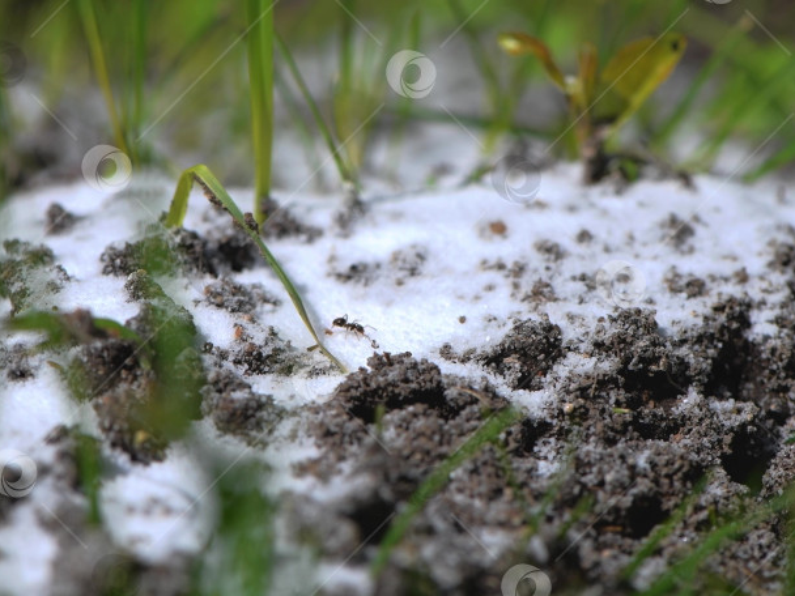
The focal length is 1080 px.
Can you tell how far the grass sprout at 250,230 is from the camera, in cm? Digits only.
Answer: 13.5
